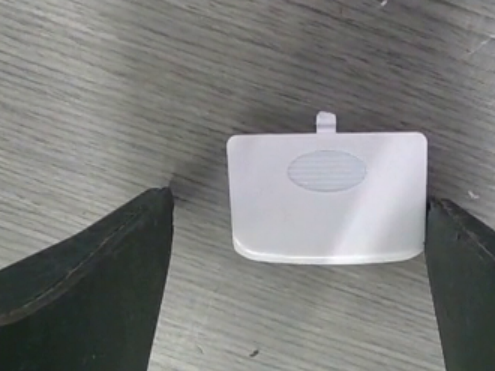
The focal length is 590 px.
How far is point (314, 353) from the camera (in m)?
0.169
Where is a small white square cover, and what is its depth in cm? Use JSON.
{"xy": [326, 196], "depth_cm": 14.2}
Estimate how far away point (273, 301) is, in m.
0.163
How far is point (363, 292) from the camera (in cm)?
16.0
